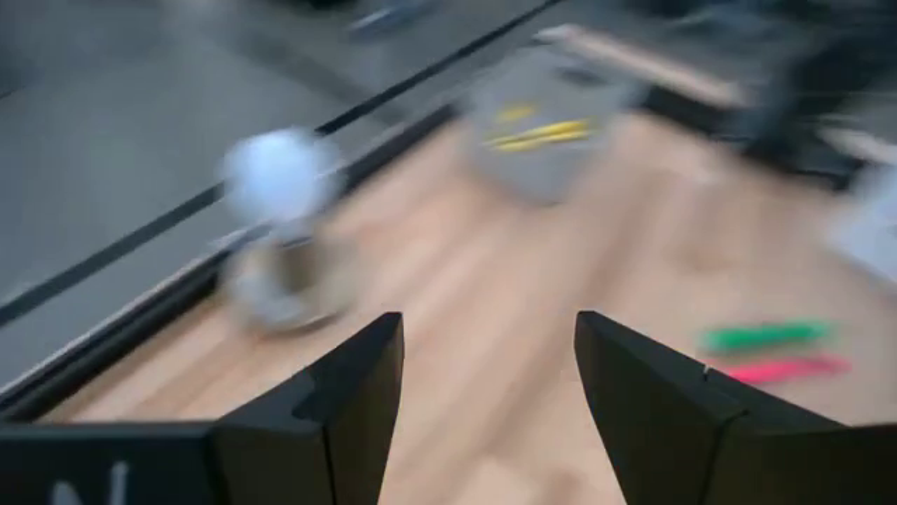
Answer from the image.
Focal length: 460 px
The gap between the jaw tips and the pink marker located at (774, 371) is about 378 mm.
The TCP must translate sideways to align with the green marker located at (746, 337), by 243 mm to the right.
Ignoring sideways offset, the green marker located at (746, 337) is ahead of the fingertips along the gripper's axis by 246 mm.
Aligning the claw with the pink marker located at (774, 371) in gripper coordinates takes 257 mm to the right and 162 mm down.
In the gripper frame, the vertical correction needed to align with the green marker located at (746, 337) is 143 mm down.
